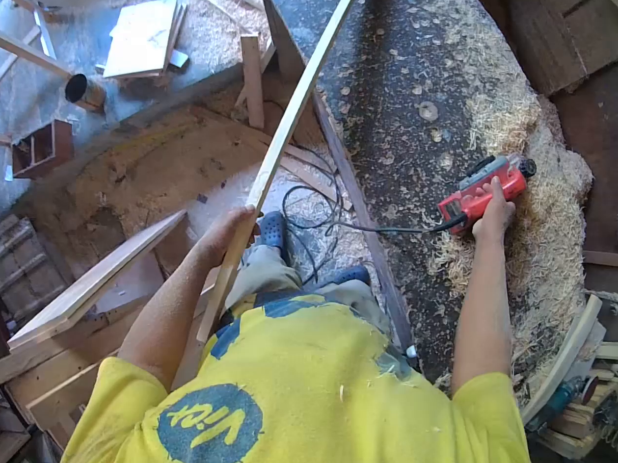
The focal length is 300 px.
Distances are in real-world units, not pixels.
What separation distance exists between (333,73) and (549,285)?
2.628 ft

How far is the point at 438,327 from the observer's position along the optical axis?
64.5 centimetres

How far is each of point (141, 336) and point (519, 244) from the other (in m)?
0.801

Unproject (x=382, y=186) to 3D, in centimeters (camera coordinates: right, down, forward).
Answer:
(15.9, -9.6, 63.7)

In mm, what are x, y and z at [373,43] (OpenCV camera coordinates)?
(167, -458, 623)

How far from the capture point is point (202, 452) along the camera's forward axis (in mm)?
145

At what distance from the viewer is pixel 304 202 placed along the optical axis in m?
1.356

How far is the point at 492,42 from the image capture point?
61.3 cm

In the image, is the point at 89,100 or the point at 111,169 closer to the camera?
the point at 89,100

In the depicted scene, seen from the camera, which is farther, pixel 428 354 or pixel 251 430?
pixel 428 354

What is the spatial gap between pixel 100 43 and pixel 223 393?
5.012 feet

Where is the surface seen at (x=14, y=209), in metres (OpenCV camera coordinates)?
(-1.609, -0.102, 1.051)

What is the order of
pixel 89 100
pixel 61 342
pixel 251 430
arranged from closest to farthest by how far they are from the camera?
1. pixel 251 430
2. pixel 61 342
3. pixel 89 100

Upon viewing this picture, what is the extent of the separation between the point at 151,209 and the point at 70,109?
2.154 feet

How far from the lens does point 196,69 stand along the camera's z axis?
100.1 centimetres

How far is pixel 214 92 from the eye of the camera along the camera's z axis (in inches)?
47.56

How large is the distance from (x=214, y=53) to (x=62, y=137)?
78.5 centimetres

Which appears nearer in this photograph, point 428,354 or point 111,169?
point 428,354

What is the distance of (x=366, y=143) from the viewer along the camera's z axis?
0.636 metres

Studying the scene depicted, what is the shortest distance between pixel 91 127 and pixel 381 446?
1.443m

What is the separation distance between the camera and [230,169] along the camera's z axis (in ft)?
4.459

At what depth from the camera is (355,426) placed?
0.191 m

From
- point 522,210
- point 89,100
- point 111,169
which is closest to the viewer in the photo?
point 522,210
